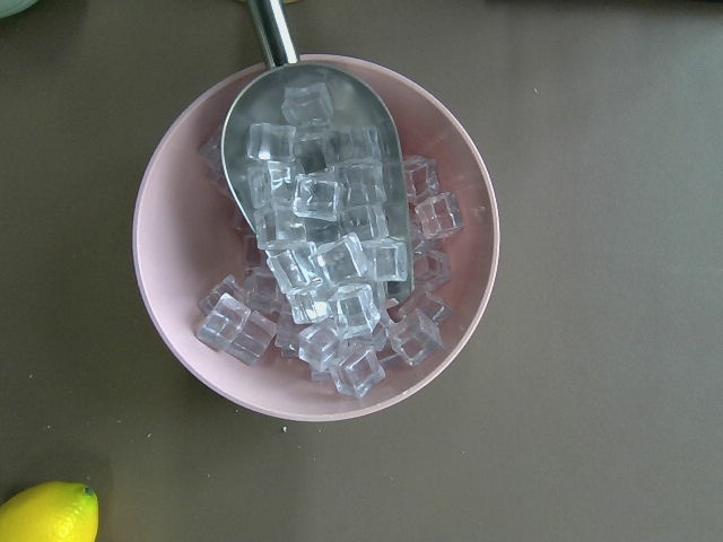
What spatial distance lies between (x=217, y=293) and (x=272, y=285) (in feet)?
0.123

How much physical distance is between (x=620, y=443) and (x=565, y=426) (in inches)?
1.62

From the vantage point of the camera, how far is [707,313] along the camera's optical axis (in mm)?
375

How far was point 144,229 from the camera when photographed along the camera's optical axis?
0.946ft

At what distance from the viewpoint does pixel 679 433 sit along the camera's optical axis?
37.2 centimetres

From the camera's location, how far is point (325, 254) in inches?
11.52

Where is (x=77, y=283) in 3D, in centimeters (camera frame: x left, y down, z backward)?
(20.9, 1.1, -38.3)

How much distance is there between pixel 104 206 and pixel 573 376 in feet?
1.191

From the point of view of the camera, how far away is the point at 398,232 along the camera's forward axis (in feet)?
0.963

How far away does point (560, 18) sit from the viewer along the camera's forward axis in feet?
1.258

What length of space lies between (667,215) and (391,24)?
24.4cm

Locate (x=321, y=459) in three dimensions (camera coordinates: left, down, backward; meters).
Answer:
(0.030, 0.137, -0.376)

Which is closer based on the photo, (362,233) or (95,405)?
(362,233)

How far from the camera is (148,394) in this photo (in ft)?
1.244

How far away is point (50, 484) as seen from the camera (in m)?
0.358

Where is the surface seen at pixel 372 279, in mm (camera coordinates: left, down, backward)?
(-5, 6, -291)

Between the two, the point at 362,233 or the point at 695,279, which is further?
the point at 695,279

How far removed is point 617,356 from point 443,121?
21.7cm

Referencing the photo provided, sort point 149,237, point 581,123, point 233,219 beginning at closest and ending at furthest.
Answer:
point 149,237, point 233,219, point 581,123

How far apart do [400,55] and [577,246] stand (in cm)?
19.0

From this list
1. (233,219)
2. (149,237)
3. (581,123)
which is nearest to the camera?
(149,237)

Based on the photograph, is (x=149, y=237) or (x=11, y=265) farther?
(x=11, y=265)

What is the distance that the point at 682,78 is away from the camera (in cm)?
38.0
